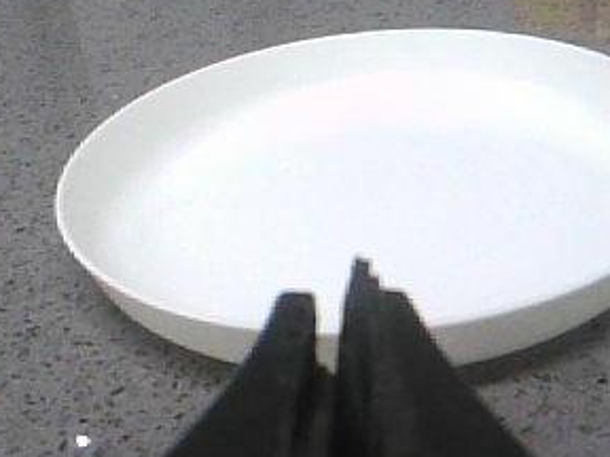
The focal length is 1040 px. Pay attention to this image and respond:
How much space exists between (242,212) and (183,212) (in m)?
0.02

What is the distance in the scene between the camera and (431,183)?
317mm

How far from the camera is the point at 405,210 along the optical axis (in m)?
0.30

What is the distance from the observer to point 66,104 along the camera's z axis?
0.41 m

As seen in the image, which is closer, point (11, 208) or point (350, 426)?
point (350, 426)

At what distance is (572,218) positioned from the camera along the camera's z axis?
0.29m

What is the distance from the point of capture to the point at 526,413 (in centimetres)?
22.6

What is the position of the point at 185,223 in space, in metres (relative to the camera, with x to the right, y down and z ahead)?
(-0.036, -0.002, 0.313)

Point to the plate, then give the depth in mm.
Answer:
(388, 189), 316 mm

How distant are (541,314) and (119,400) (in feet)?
0.32

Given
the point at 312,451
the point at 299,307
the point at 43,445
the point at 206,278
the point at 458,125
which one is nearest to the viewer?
the point at 312,451

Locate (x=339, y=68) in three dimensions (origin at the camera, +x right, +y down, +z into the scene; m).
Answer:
(0.013, -0.059, 0.380)

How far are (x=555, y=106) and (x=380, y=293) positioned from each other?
24.4 centimetres

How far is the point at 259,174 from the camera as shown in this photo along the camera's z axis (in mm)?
336

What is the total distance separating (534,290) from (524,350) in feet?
0.07

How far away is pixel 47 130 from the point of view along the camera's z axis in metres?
0.39

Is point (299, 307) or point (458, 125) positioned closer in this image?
point (299, 307)

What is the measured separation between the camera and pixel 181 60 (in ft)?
1.46
